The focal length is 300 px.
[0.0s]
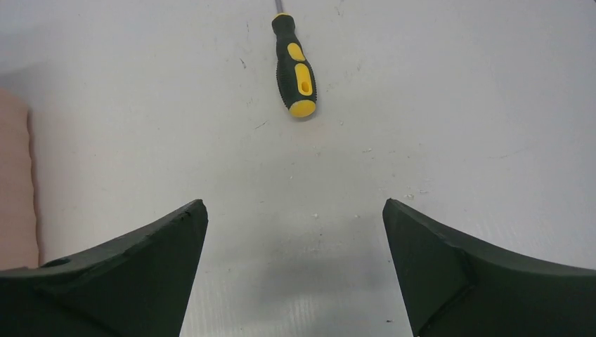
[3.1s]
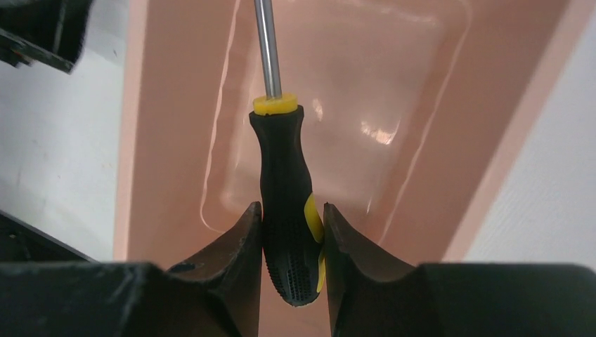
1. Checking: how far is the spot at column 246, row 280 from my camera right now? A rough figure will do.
about 0.08 m
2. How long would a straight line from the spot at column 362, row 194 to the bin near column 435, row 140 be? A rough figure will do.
about 0.10 m
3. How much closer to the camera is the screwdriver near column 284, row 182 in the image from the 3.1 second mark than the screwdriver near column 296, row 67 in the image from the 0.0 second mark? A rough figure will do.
0.12 m
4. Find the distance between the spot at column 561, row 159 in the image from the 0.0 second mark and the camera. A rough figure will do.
about 0.21 m
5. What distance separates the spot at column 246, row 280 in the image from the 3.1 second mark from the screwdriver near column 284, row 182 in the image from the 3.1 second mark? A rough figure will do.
about 0.05 m
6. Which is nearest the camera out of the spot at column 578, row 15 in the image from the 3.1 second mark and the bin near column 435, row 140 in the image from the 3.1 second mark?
the spot at column 578, row 15 in the image from the 3.1 second mark
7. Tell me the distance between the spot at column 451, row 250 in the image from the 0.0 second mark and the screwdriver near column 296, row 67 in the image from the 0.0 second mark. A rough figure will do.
about 0.18 m
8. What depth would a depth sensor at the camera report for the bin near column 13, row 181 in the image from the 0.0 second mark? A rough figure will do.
about 0.25 m
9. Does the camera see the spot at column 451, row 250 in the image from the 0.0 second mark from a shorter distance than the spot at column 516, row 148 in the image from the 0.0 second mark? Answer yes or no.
yes
